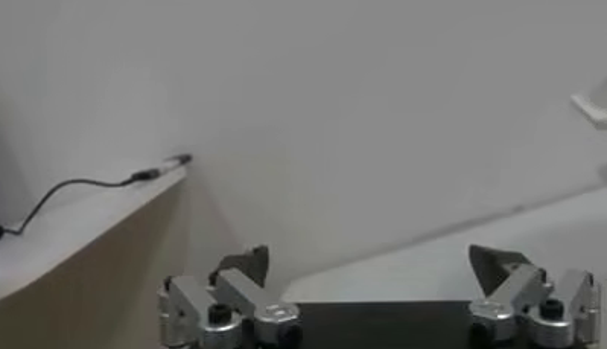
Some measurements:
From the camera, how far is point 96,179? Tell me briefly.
From the viewpoint of this photo, point 96,179 is 0.778 meters away.
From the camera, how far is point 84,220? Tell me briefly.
From the viewpoint of this photo, point 84,220 is 0.597 meters away.
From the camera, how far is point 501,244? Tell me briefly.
From the viewpoint of this photo, point 501,244 is 0.587 meters away.
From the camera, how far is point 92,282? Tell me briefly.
From the viewpoint of this photo, point 92,282 is 0.826 meters away.
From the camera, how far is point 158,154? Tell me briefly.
From the viewpoint of this photo, point 158,154 is 0.745 meters away.
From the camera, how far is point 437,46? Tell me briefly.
From the viewpoint of this photo, point 437,46 is 0.616 meters away.
